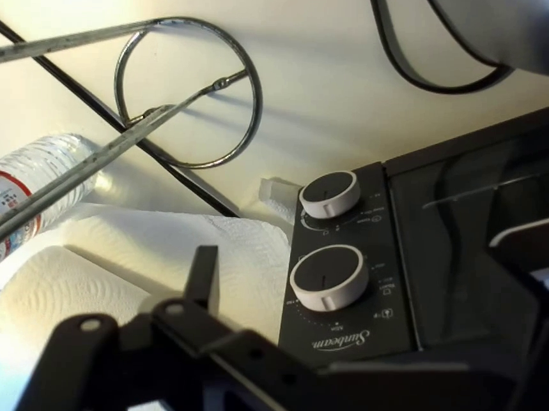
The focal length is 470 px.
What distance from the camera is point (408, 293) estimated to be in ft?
0.79

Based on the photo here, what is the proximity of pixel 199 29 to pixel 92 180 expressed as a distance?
6.63 inches

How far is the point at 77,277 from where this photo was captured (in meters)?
0.43

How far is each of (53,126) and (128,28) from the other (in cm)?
15.1

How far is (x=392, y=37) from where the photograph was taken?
13.26 inches

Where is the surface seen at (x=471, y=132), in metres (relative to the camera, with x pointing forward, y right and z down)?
(0.340, 0.140, -0.052)

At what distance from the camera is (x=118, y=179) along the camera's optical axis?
428mm

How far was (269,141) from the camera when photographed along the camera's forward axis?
0.39m

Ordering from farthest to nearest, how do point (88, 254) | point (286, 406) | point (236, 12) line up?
point (88, 254) > point (236, 12) > point (286, 406)

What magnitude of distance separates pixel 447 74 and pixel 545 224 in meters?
0.19

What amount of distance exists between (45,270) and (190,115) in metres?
0.20

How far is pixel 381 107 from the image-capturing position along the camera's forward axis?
359 mm

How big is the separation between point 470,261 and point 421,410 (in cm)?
17.7

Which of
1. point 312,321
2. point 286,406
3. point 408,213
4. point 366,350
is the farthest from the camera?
point 408,213

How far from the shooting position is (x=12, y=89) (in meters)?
0.41

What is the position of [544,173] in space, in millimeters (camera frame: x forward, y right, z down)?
(284, 160, -19)

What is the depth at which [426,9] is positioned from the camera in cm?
32.4

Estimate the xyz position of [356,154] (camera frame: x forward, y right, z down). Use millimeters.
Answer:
(379, 66, -41)

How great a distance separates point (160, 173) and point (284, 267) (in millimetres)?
139

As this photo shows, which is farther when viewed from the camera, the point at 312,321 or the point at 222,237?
the point at 222,237

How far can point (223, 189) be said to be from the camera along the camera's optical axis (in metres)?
0.41

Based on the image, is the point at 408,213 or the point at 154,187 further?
the point at 154,187

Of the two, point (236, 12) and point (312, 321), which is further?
point (236, 12)
